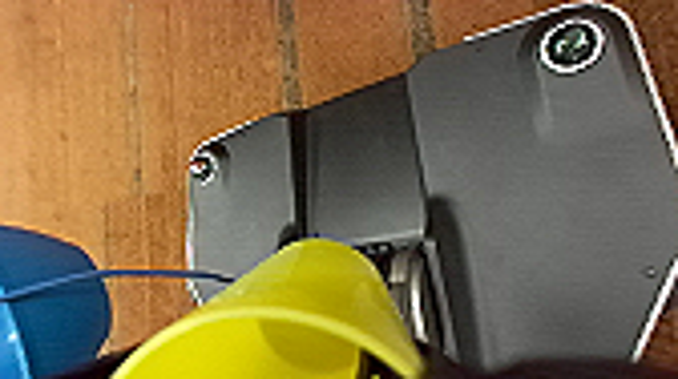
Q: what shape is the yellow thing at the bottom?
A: it's curved and rounded, a bit like a cone or a cup.
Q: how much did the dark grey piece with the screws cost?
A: i can't tell what it cost from a photo.
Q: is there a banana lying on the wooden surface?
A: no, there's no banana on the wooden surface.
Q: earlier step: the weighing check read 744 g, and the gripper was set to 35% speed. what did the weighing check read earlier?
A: it read 744 g.
Q: I'd like the distance from the camera to the spot @ (46, 304). In centimetres, please. Digits only.
A: 23.4
